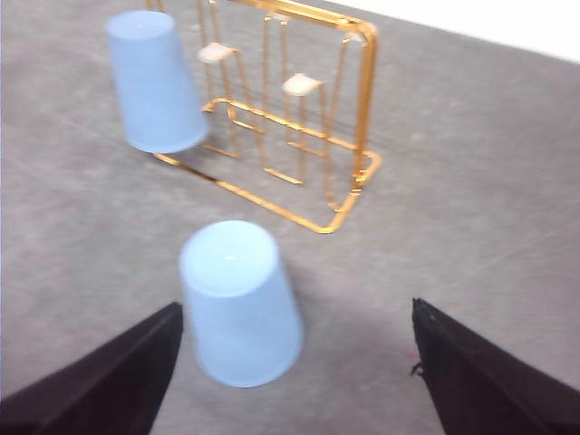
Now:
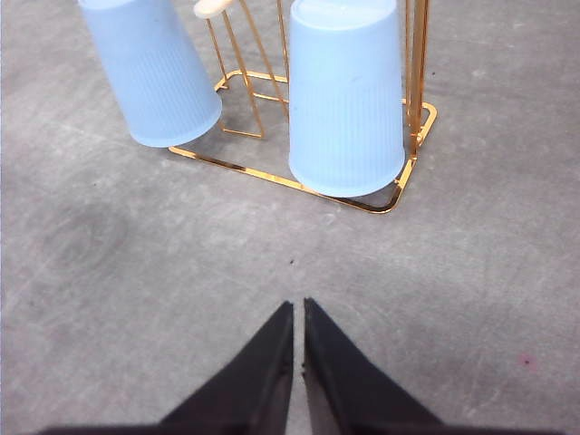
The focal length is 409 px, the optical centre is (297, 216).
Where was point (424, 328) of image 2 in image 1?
[339, 323]
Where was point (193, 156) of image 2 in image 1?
[175, 163]
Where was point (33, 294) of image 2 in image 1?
[21, 258]
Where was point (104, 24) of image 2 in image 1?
[126, 51]
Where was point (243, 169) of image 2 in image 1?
[217, 181]
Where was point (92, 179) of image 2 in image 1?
[83, 169]
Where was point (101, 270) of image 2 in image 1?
[82, 247]
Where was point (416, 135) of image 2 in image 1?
[356, 176]
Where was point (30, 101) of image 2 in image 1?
[31, 90]
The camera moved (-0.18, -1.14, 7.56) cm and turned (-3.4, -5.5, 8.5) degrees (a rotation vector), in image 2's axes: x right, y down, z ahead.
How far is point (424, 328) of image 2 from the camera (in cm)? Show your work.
Match in image 1: (339, 323)
Lens distortion: small
Corrected for the turn = (339, 323) rotated by (3.4, 5.5, -8.5) degrees = (392, 289)
Parallax in y = 289 - 328 = -39 px
Pixels from centre = 289 - 216 = 73 px
Depth = (focal length × move down - pixels from centre × move ahead) / parallax = (409 × (-1.14) - 73 × 7.56) / (-39) = (-466.26 - 551.88) / (-39) = -1018.14 / (-39) = 26.1 cm
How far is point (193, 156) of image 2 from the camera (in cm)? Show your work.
Match in image 1: (175, 163)
Lens distortion: small
Corrected for the turn = (175, 163) rotated by (3.4, 5.5, -8.5) degrees = (208, 155)
Parallax in x = 208 - 193 = 15 px
Pixels from centre = 208 - 297 = -89 px
Depth = (focal length × move right - pixels from centre × move ahead) / parallax = (409 × (-0.18) - (-89) × 7.56) / 15 = (-73.62 - (-672.84)) / 15 = 599.22 / 15 = 39.9 cm
